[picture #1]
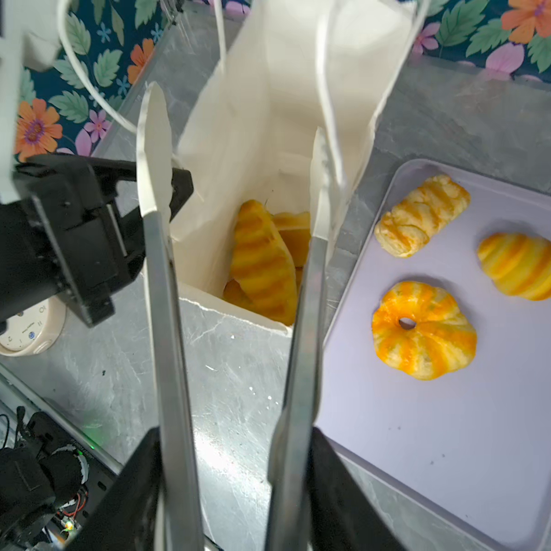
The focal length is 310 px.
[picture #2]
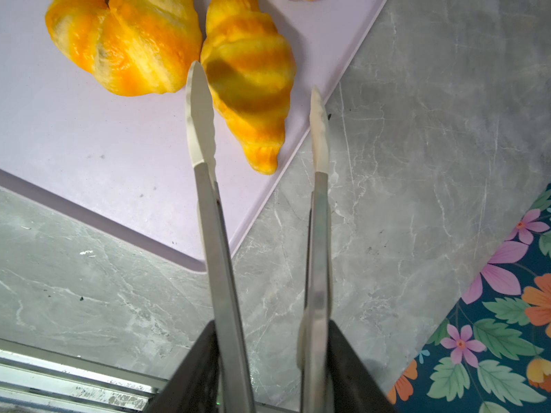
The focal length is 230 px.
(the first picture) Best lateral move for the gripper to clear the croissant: left.
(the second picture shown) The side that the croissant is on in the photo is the left.
